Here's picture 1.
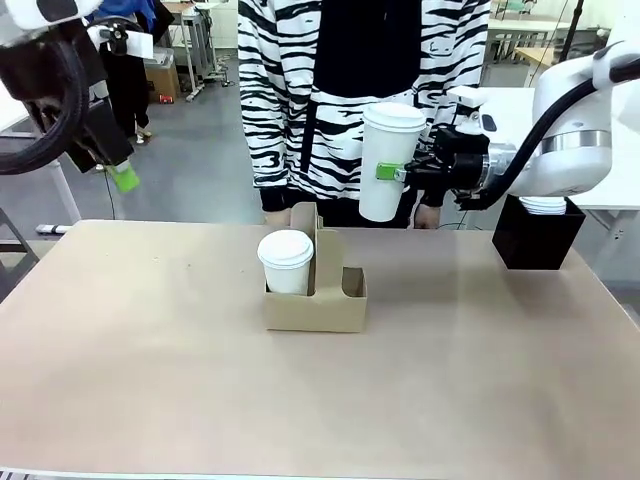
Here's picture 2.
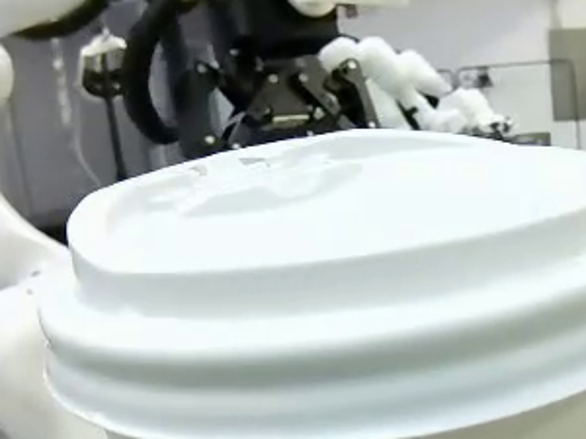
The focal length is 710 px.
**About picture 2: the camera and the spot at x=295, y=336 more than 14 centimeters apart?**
no

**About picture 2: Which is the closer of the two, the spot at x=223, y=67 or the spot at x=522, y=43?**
the spot at x=223, y=67

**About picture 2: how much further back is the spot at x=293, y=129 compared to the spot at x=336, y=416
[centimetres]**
44.2 centimeters

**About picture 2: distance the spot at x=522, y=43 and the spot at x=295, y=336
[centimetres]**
615.4 centimeters

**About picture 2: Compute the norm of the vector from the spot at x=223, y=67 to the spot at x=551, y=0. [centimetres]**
584.1 centimeters

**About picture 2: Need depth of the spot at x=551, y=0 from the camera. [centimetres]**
558.5 centimeters

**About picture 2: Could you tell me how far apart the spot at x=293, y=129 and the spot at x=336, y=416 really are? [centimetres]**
44.9 centimeters

